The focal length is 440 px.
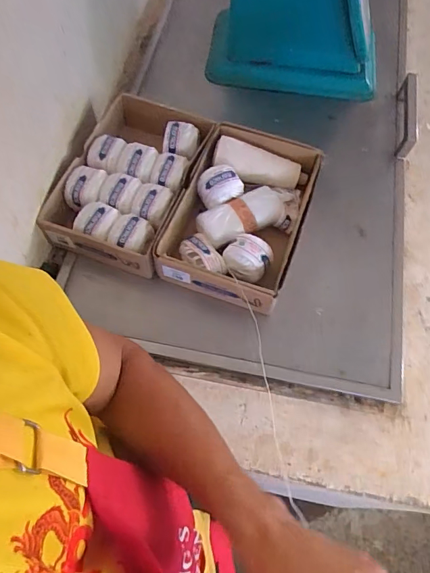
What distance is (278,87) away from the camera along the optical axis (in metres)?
0.876

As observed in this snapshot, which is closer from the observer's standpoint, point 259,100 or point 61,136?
point 61,136

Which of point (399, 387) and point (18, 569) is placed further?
point (399, 387)

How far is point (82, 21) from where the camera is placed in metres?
0.695

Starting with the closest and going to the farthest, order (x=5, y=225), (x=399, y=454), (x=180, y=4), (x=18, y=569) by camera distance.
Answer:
(x=18, y=569)
(x=5, y=225)
(x=399, y=454)
(x=180, y=4)

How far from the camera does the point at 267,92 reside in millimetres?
883

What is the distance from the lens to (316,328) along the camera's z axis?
0.699m

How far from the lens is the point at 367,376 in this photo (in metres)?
0.663

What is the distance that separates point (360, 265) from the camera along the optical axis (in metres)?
0.750

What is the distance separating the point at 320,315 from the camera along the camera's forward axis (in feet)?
2.313

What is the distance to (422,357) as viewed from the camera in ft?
2.285

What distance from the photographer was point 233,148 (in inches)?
29.80

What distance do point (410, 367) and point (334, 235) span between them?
25.3cm

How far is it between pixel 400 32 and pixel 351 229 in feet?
1.830

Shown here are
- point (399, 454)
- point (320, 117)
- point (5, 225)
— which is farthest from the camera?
point (320, 117)

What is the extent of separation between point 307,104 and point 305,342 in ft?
1.637

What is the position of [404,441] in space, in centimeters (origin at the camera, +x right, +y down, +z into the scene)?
(27.9, 22.8, 64.4)

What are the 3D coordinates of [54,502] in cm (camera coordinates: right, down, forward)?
(-9.1, 12.3, 24.9)

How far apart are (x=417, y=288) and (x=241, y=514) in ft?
1.769

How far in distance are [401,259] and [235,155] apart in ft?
1.118

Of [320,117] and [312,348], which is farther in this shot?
[320,117]

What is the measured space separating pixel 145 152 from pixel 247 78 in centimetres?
30.7

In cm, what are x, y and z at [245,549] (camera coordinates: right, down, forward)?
(2.3, 19.7, 32.8)
